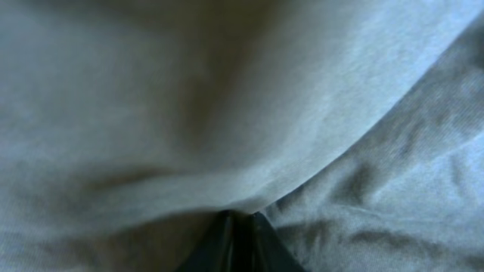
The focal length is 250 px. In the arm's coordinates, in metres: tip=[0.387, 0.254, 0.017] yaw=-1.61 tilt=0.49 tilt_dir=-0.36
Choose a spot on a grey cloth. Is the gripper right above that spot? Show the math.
Grey cloth: pixel (184, 104)
Going straight down, the gripper lands at: (239, 221)
Gap right in the image ≈ -0.021 m
Gap up in the image ≈ 0.046 m
Image right, in the arm's axes = (cos(yaw), sin(yaw)) = (cos(-1.61), sin(-1.61)) = (-0.039, -0.999)
Image up, in the arm's axes = (-sin(yaw), cos(yaw)) = (0.999, -0.039)
Move = gap right × image right + gap up × image up = -0.021 × (-0.039, -0.999) + 0.046 × (0.999, -0.039) = (0.047, 0.019) m
Goal = tip + move = (0.387, 0.254) + (0.047, 0.019) = (0.434, 0.273) m
Length of the move = √(0.047² + 0.019²) = 0.051 m
Lined up (within 0.02 m)? 0.051 ≥ 0.02, so no
